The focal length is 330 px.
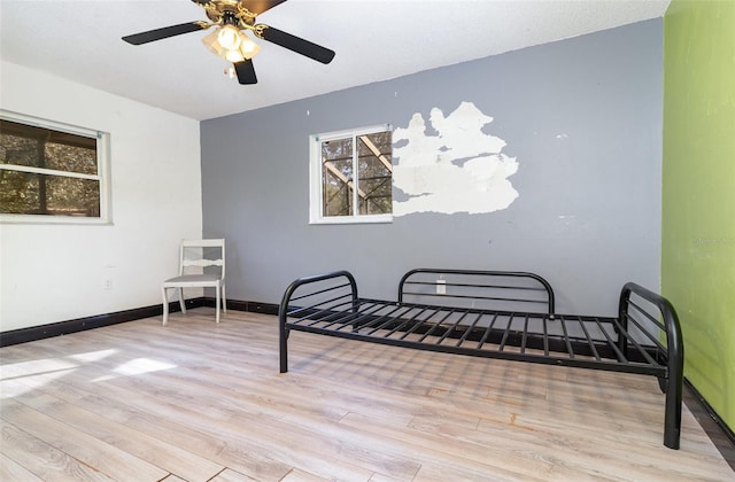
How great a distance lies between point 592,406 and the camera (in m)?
1.54

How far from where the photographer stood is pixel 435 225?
262cm

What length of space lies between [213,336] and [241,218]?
4.56 ft

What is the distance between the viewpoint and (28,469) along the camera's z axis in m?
1.14

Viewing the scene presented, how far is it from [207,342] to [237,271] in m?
1.20

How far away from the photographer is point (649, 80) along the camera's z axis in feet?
6.61

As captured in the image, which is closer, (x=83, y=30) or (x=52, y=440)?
(x=52, y=440)

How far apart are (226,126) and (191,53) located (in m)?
1.33

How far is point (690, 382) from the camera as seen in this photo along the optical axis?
1.50 m

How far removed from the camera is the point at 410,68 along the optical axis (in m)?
2.60

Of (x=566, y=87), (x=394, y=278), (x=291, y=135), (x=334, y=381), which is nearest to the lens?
(x=334, y=381)

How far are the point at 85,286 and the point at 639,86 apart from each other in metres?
4.54

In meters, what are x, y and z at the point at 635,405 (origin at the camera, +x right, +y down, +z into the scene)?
(1.27, 0.78, 1.54)

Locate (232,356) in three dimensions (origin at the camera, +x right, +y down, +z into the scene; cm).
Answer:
(-93, 79, 224)

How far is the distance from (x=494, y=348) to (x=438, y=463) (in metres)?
1.26

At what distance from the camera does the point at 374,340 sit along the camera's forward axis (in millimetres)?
1729

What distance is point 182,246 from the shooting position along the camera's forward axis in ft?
11.5

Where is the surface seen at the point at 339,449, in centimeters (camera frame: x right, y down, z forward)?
(-11, 80, 125)

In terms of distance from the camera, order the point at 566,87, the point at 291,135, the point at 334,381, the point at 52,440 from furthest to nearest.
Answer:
the point at 291,135
the point at 566,87
the point at 334,381
the point at 52,440

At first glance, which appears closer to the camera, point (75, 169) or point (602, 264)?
point (602, 264)

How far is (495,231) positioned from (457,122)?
888mm

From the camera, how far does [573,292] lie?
221 cm

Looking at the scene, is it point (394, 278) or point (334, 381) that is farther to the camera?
point (394, 278)
